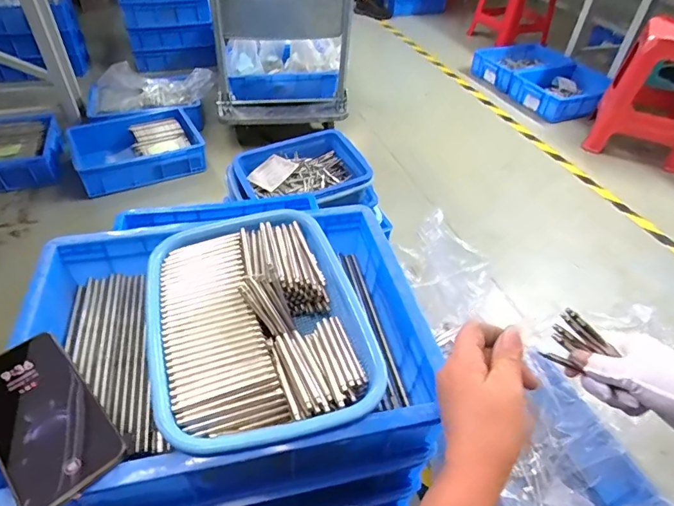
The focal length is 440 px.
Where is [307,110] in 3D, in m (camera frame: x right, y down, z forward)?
(-0.105, -0.500, 1.545)

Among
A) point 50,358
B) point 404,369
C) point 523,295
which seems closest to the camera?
point 50,358

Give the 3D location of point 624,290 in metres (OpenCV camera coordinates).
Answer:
(0.808, 0.106, 1.268)

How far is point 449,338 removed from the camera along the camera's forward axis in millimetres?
1039

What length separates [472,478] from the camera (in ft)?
1.004

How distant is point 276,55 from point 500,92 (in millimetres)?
968

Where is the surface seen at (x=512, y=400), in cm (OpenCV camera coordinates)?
(12.8, 10.8, 32.7)

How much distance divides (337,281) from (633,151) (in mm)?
1636

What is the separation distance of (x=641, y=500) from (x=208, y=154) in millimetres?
1517

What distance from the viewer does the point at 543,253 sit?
139.0cm

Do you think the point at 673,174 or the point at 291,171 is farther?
the point at 673,174

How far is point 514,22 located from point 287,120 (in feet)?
4.078

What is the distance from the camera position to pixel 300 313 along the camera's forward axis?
0.529 metres

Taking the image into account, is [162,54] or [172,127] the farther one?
[162,54]

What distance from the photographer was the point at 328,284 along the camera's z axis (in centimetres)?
51.4

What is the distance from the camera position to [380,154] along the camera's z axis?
5.370ft

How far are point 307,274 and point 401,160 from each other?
44.42 inches

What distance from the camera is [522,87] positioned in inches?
70.90

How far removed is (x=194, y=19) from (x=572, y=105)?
1585 mm

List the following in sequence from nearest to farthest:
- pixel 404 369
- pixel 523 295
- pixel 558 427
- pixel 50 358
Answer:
pixel 50 358
pixel 404 369
pixel 558 427
pixel 523 295

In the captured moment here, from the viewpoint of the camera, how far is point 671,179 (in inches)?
62.22

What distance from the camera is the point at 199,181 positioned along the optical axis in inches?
55.91

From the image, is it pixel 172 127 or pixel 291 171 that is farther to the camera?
pixel 172 127
